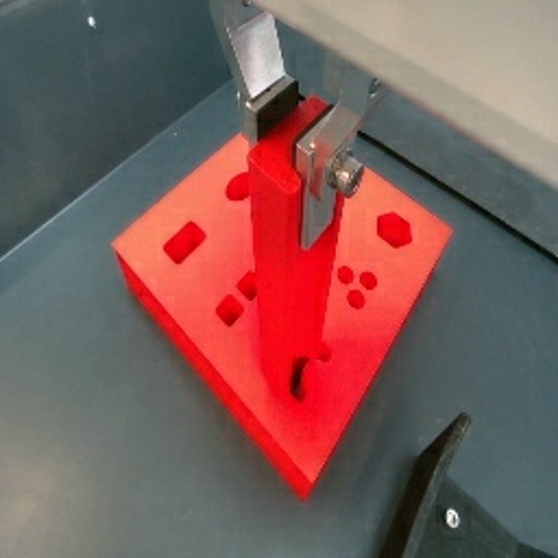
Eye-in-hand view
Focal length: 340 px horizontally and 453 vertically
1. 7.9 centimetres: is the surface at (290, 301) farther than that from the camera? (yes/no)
Yes
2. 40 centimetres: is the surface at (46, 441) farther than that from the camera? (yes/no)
No
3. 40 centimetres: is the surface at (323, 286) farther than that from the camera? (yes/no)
No
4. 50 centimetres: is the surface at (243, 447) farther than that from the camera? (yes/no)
No
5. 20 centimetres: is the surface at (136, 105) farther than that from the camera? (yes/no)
Yes
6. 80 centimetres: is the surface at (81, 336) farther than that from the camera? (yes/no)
No
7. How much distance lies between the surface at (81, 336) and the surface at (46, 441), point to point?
Roughly 7.3 centimetres
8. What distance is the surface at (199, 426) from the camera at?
Roughly 28.1 centimetres
